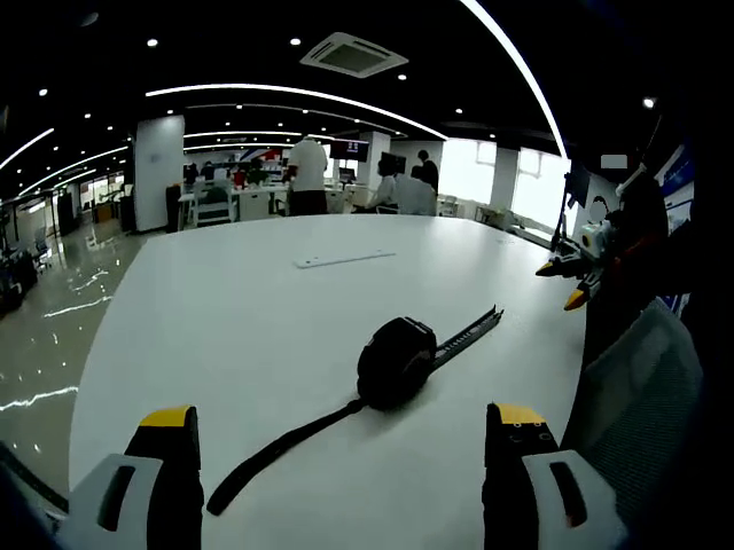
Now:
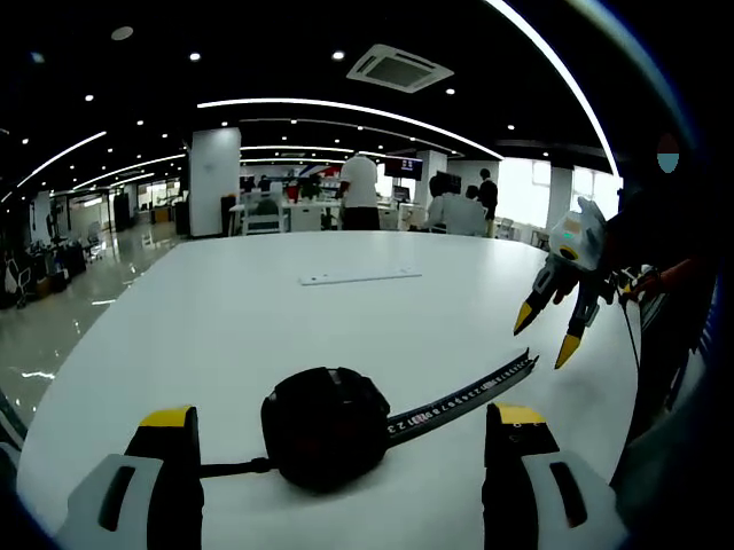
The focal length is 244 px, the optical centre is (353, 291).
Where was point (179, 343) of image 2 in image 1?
[217, 332]
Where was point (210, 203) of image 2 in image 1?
[155, 195]
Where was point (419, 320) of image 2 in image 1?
[408, 290]
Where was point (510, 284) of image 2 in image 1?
[468, 258]
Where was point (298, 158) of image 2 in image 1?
[240, 143]
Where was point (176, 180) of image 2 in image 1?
[117, 174]
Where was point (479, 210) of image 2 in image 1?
[427, 189]
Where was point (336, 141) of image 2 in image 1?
[279, 125]
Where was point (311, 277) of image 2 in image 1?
[305, 261]
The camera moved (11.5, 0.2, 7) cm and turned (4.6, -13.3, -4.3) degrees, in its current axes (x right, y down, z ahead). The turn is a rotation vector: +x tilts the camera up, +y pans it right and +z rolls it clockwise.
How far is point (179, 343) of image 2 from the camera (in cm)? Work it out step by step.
In image 1: (217, 332)
Lens distortion: too large to triangulate
Depth by eye ≈ 26.6 cm
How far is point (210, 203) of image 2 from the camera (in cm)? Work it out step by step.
In image 1: (155, 195)
Lens distortion: too large to triangulate
Depth by eye ≈ 439.2 cm
